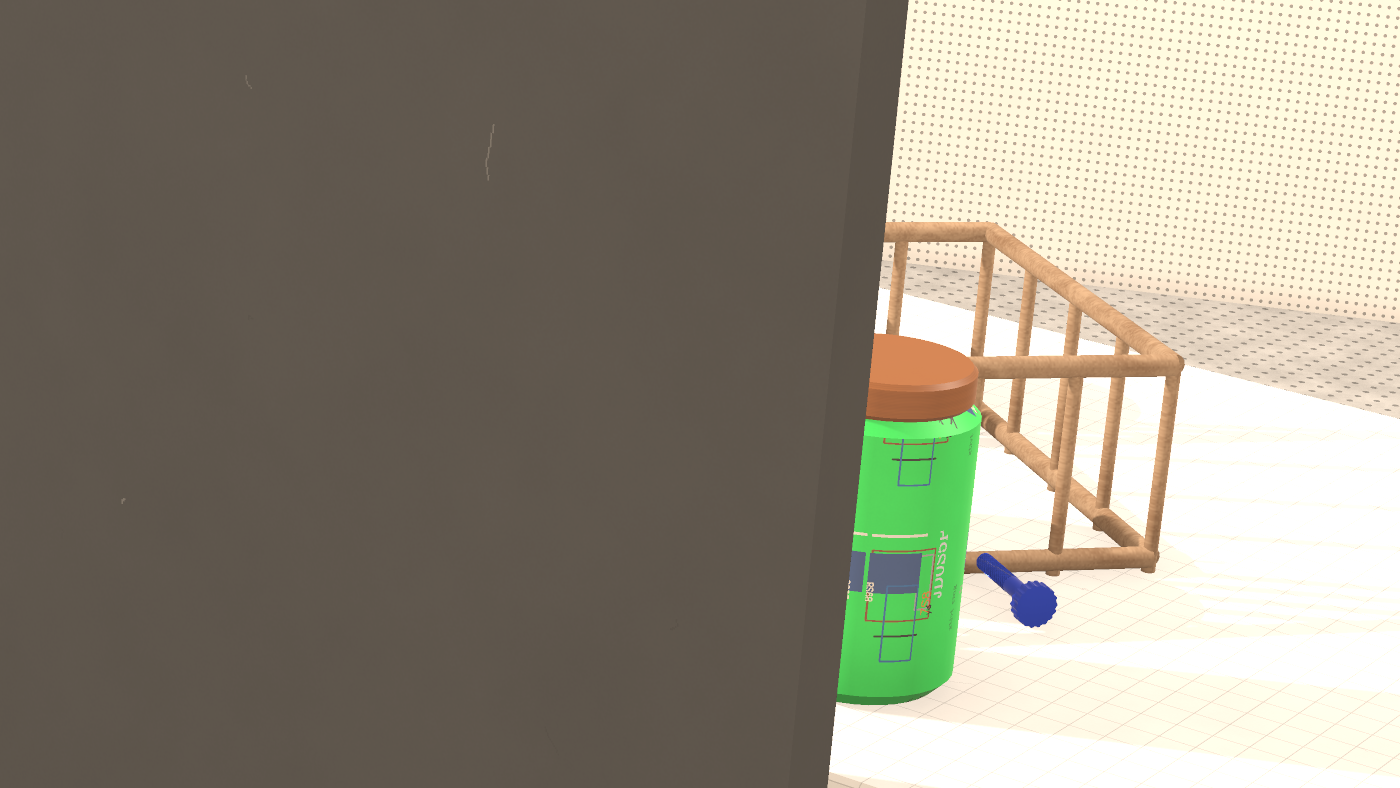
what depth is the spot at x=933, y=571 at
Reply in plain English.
It's roughly 1.39 m from the lens.

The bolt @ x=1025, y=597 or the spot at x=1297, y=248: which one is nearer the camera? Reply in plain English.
The bolt @ x=1025, y=597 is the nearer one.

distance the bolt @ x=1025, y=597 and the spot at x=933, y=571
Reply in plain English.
Straight line: 0.12 m.

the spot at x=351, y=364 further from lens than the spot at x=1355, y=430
no

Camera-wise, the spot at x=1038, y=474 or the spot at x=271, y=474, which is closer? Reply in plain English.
The spot at x=271, y=474, it seems.

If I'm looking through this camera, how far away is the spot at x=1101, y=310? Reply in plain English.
The spot at x=1101, y=310 sits about 1.62 m away.

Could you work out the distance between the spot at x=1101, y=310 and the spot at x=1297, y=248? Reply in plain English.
Approximately 3.52 m.

